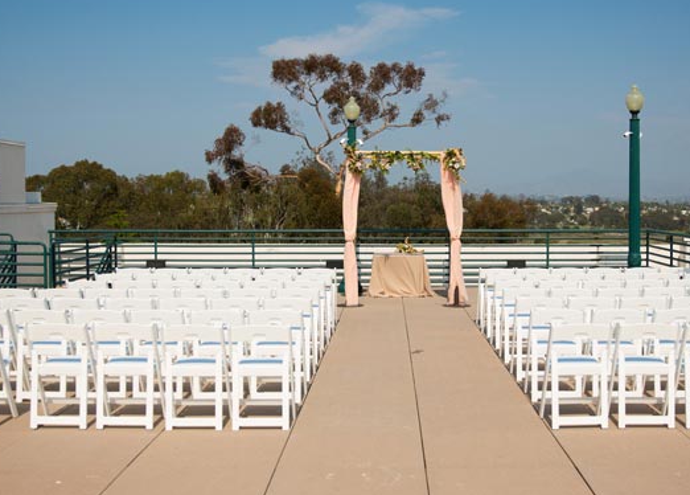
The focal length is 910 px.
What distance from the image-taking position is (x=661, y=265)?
19.9 metres

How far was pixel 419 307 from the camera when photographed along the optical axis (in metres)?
17.0

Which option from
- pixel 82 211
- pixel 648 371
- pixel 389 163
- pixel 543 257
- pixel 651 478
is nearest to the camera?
pixel 651 478

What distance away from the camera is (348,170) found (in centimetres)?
1779

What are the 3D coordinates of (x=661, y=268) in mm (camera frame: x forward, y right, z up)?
(16771, 5894, -381)

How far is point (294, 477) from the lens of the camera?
6.36 metres

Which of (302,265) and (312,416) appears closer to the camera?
(312,416)

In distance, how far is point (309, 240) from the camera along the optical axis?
23.1 m

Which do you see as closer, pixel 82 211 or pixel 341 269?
pixel 341 269

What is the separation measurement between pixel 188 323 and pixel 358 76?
32.3 metres

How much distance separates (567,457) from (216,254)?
16.5 meters

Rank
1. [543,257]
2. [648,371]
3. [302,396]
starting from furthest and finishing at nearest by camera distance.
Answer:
1. [543,257]
2. [302,396]
3. [648,371]

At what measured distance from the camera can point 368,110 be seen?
40.3 meters

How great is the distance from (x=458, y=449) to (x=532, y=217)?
2700 centimetres

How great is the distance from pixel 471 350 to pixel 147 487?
257 inches

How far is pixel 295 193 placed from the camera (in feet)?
109

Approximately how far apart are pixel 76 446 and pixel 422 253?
13.2m

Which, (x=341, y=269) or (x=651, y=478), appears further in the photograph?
(x=341, y=269)

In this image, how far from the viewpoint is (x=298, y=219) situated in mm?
32338

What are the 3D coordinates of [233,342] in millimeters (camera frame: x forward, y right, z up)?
(8118, -984, -836)

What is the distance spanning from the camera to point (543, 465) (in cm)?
656

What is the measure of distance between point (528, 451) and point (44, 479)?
3.53 metres

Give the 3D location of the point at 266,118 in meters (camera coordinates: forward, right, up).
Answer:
(39.33, -3.35, 5.50)
